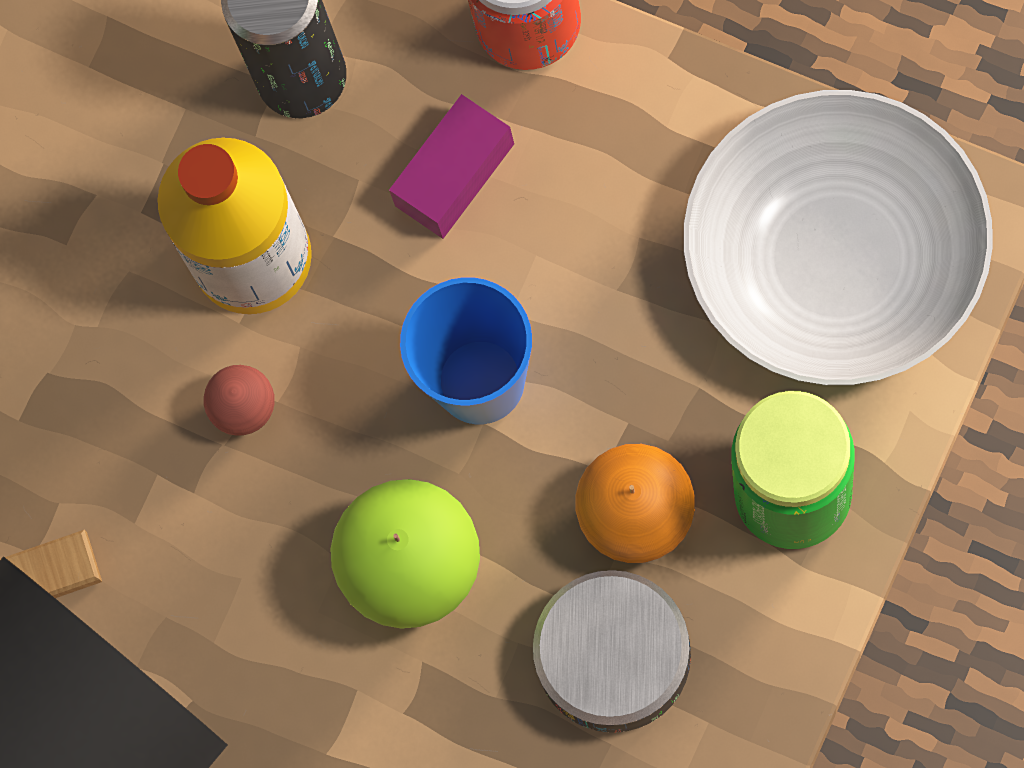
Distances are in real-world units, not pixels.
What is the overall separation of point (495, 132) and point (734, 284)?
0.16 m

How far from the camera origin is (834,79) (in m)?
2.96

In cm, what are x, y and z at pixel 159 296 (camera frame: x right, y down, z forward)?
(-20.1, -5.0, 200.5)

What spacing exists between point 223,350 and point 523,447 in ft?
0.59

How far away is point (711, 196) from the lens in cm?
196.1

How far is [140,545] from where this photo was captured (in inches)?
77.56

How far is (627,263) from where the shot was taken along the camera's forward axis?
6.523 feet

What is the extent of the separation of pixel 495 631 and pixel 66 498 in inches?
10.07

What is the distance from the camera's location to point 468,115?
1.98 meters

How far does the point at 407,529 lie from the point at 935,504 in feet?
3.47

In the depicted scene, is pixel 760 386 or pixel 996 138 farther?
pixel 996 138

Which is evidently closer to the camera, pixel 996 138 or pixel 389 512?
pixel 389 512

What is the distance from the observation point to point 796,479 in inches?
72.07

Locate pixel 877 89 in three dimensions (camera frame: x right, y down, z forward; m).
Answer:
(0.308, -0.248, 2.953)

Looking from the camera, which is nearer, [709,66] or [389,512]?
[389,512]

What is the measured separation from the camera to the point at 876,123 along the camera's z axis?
6.451 feet

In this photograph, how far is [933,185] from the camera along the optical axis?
1965mm
